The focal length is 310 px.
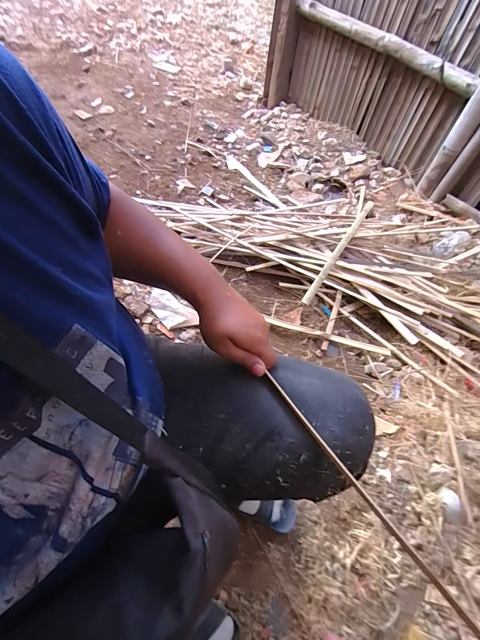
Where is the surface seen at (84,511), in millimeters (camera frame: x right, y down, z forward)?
(-130, 161, 261)

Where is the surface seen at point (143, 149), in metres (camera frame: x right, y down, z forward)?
(-0.447, -0.787, 1.437)

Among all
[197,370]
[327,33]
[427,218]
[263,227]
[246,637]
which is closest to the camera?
[197,370]

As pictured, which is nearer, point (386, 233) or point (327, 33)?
point (386, 233)

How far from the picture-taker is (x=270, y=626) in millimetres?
572

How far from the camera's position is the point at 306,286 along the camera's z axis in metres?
1.035

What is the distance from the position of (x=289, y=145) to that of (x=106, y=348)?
1.508 m

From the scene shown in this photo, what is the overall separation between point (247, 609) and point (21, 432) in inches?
24.14

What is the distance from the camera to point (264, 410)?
0.375 metres

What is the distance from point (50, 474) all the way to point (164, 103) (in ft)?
6.385

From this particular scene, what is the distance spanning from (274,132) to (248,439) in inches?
62.69

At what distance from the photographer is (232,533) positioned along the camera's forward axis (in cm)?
33.0

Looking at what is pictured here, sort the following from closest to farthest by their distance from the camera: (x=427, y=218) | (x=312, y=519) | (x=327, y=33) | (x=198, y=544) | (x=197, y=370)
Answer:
1. (x=198, y=544)
2. (x=197, y=370)
3. (x=312, y=519)
4. (x=427, y=218)
5. (x=327, y=33)

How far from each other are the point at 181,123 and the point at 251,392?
1648 mm

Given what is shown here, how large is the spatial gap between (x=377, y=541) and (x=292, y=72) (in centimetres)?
200.3

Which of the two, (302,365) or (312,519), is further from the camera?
(312,519)

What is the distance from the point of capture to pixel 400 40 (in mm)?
1177

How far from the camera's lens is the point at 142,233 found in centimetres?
39.1

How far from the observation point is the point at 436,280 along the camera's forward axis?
105.2 cm

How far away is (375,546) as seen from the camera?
637 mm

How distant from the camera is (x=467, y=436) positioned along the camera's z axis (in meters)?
0.747

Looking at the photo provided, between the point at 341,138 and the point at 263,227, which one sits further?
the point at 341,138

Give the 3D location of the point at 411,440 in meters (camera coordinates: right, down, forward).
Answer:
(0.422, 0.299, 0.767)
